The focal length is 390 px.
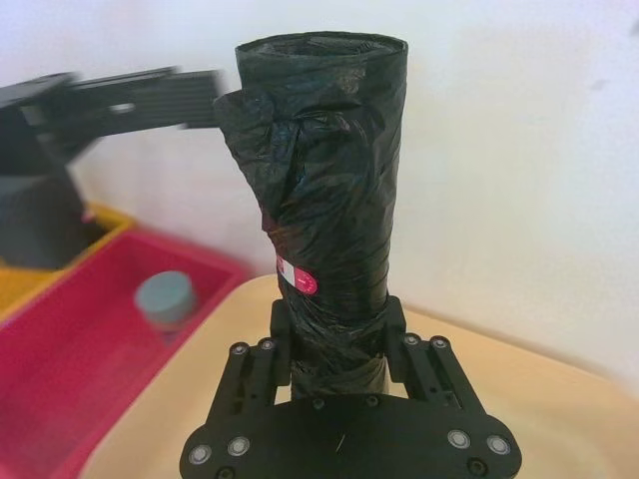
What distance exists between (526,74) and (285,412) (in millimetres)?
203

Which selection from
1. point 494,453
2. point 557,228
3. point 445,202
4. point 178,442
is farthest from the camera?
point 178,442

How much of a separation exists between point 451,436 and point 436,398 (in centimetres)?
2.1

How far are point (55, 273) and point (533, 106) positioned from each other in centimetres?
46.0

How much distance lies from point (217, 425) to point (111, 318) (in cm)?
40.6

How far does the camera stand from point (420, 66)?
22.8 cm

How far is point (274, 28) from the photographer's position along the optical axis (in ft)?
0.847

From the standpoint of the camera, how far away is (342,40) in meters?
0.118

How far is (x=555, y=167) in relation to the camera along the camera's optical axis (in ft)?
0.739

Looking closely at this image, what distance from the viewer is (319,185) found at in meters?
0.104

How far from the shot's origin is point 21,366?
38.8cm

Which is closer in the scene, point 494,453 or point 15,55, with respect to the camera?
point 494,453

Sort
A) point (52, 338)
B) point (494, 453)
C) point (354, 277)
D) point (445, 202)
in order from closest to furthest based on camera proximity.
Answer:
point (494, 453) < point (354, 277) < point (445, 202) < point (52, 338)

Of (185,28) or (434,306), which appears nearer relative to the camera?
(185,28)

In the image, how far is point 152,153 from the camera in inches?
15.92

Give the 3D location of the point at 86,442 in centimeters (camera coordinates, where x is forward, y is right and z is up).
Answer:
(27.6, -16.7, -14.4)

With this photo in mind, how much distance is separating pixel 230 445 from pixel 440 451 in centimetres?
5.3

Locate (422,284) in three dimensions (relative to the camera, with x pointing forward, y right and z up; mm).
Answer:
(337, 87, -39)

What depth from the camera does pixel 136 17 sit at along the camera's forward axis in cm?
30.6

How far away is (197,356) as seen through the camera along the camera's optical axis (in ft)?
1.115

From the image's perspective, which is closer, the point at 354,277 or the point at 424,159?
the point at 354,277

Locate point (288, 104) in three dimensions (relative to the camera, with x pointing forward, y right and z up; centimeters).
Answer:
(9.3, -0.8, 3.2)

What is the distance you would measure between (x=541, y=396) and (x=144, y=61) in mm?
433
